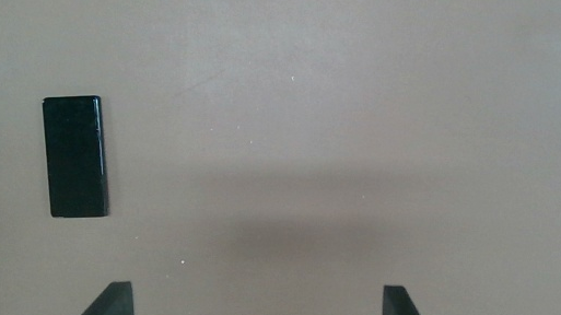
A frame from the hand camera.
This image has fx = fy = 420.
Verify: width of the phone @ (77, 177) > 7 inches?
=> No.
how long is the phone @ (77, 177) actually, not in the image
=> About 6.1 inches.
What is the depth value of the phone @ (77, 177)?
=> About 21.5 inches.
